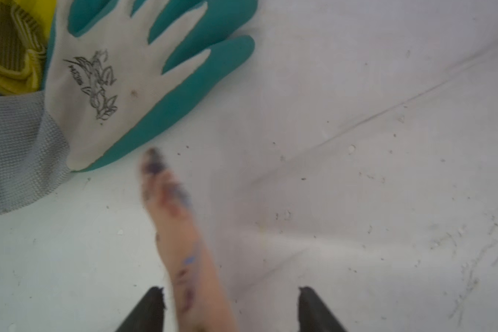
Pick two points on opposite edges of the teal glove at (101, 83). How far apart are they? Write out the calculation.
True size ≈ 9.9 cm
Edges: (56, 9), (139, 145)
Apparent size = √((139 - 56)² + (145 - 9)²) = 159 px
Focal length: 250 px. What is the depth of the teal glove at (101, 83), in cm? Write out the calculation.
Depth = focal length · true size / apparent size = 250 · 9.9 / 159 = 15.6 cm
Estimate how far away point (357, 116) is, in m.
0.151
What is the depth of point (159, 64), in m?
0.152
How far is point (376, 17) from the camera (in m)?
0.154
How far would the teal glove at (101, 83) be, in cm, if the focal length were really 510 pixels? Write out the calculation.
Depth = focal length · true size / apparent size = 510 · 9.9 / 159 = 31.8 cm
